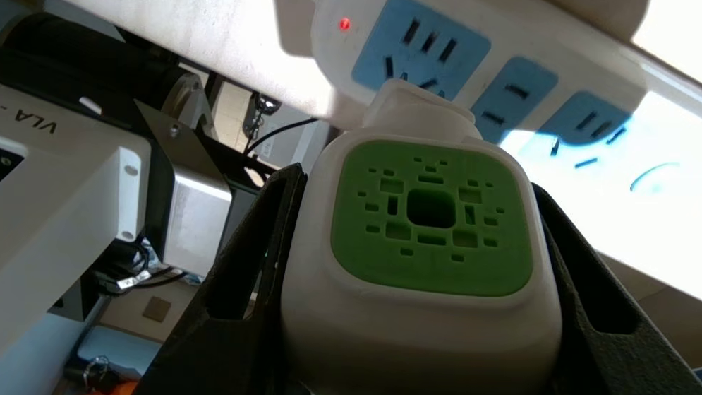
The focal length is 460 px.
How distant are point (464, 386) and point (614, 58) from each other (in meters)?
0.123

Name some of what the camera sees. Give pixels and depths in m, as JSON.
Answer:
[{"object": "power strip", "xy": [512, 67], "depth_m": 0.144}]

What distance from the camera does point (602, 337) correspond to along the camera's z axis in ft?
0.238

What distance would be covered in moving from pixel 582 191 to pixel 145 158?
34.2 cm

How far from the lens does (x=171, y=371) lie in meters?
0.069

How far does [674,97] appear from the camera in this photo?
0.489ft

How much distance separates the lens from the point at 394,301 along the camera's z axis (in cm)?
7.6

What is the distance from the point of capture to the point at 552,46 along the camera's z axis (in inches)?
5.47

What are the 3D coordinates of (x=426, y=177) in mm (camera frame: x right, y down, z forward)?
(15, -4, 93)

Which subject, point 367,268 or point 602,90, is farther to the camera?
point 602,90

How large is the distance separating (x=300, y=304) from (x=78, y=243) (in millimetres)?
364

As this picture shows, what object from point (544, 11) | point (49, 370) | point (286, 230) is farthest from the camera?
point (49, 370)

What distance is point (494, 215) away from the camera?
0.285ft

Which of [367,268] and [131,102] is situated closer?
[367,268]

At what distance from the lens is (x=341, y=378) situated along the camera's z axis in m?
0.078

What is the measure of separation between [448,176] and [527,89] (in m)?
0.075

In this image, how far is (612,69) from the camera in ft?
0.466

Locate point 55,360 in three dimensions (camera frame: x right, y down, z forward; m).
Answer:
(-0.899, 0.494, 1.406)
